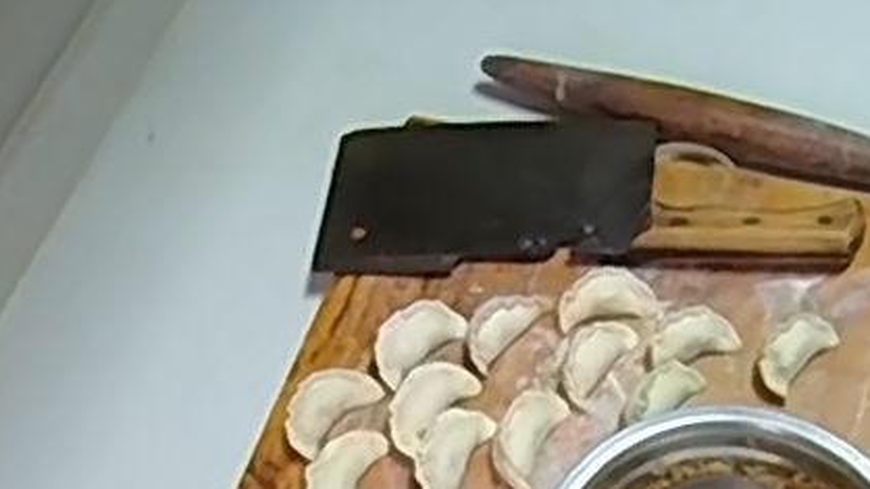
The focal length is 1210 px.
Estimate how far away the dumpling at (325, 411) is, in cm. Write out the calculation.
Endpoints: (289, 445), (369, 375)
Physical size ≈ 5.5 cm
Size in pixels = √((369 − 289)² + (445 − 375)²) = 106 px
Distance = focal length × physical size / size in pixels = 1210 × 5.5 / 106 = 62.8 cm
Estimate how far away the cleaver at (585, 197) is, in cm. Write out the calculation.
Endpoints: (321, 218), (860, 207)
Physical size ≈ 31.3 cm
Size in pixels = √((860 − 321)² + (218 − 207)²) = 539 px
Distance = focal length × physical size / size in pixels = 1210 × 31.3 / 539 = 70.3 cm
